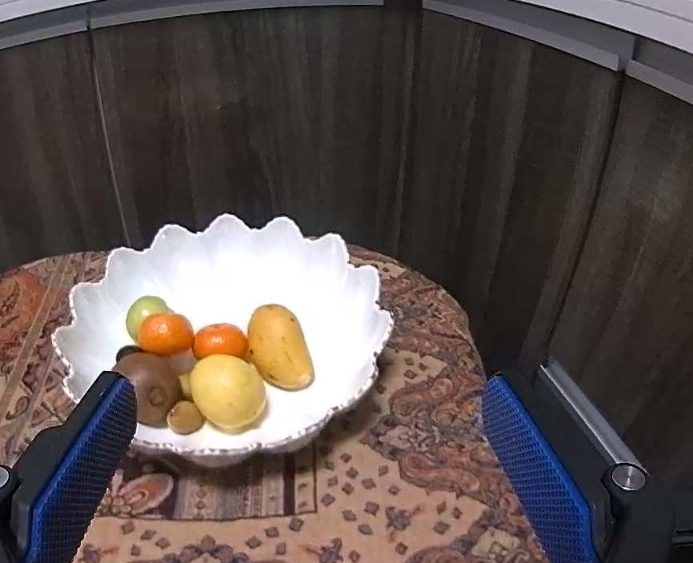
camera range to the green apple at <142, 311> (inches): 16.2
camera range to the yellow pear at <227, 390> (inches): 13.7
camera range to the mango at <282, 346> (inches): 15.8
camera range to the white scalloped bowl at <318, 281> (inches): 18.8
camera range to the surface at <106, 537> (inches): 11.4
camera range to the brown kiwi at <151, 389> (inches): 13.5
